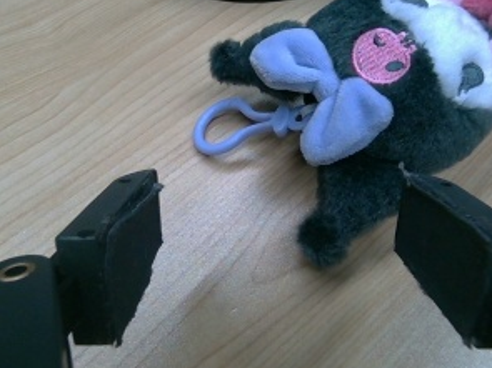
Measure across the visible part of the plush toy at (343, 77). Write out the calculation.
Actual span: about 7.5 cm
Endpoints: (288, 22), (437, 171)
Apparent span = sqrt((437 - 288)^2 + (171 - 22)^2) = 211 px
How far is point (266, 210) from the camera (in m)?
0.14
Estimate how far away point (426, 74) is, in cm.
10.6
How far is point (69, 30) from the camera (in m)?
0.20
